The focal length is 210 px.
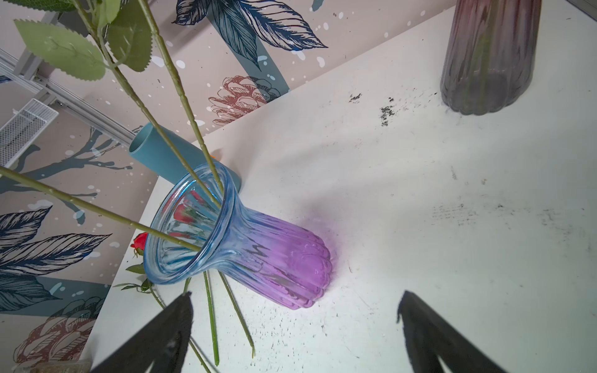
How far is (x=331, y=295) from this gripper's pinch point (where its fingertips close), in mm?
234

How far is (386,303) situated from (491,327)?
0.10 metres

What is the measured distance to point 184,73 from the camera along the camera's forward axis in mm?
613

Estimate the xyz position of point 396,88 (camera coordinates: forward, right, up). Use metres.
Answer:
(0.415, 0.197, 0.176)

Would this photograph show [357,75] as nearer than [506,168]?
No

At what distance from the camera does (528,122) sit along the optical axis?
275 mm

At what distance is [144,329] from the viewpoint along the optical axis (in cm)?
7.0

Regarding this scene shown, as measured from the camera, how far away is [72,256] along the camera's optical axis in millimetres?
617

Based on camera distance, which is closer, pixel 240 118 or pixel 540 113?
pixel 540 113

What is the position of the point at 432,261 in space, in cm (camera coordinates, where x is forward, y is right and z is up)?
(25.9, 16.7, -9.0)

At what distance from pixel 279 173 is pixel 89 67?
343 mm

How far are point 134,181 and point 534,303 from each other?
1.05 metres

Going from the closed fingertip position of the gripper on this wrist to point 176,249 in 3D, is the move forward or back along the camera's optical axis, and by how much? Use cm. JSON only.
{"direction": "forward", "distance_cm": 9.6}

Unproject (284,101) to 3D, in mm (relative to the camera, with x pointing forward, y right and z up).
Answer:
(606, -36, 221)

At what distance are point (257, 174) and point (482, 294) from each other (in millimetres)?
436

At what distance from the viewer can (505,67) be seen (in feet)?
0.84

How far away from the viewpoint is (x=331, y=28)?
19.90 inches

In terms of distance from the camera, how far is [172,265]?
0.17 meters

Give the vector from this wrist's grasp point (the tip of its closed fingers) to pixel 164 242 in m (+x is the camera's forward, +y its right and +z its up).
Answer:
(0.097, -0.120, 0.000)

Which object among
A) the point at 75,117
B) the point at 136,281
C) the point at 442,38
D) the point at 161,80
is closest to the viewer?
the point at 442,38

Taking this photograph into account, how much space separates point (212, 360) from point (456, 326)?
0.36 metres

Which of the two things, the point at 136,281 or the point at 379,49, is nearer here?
the point at 379,49

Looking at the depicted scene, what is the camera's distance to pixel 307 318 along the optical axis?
0.30 m

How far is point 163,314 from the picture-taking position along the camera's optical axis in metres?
0.08

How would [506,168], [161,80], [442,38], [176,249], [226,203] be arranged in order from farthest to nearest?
[161,80]
[442,38]
[506,168]
[176,249]
[226,203]

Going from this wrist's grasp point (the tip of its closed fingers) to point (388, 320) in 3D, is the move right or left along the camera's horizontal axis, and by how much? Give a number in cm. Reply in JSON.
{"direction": "right", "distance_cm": 11.1}

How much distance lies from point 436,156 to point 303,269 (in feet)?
0.82
